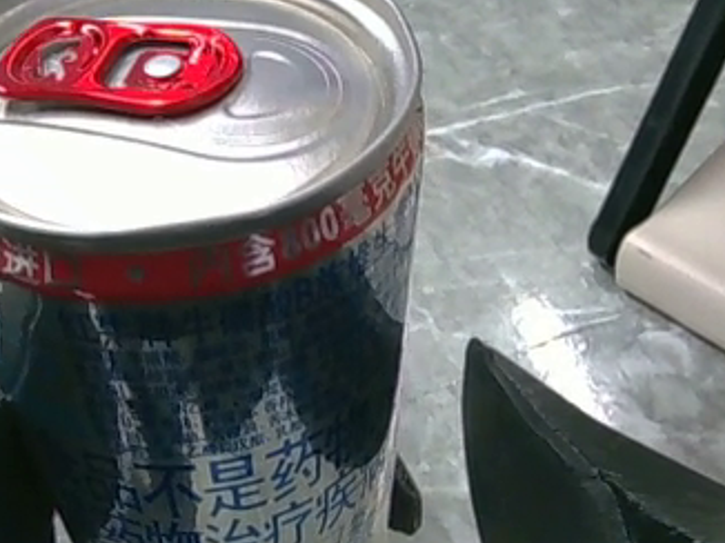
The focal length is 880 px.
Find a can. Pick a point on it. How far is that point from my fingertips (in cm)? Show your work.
Where the fingertips would meet: at (263, 364), depth ~ 14.9 cm
Can: at (161, 136), depth ~ 8.0 cm
Forward = object depth - fingertip depth = 8.0 - 14.9 = -6.9 cm
Right of the fingertips ~ -0.7 cm
Down from the fingertips ~ -2.9 cm
Total distance = sqrt(forward**2 + right**2 + down**2) = sqrt((-6.9)**2 + (-0.7)**2 + (-2.9)**2) = 7.5 cm
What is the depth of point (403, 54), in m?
0.085
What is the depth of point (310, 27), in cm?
9.2
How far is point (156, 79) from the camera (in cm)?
8.6
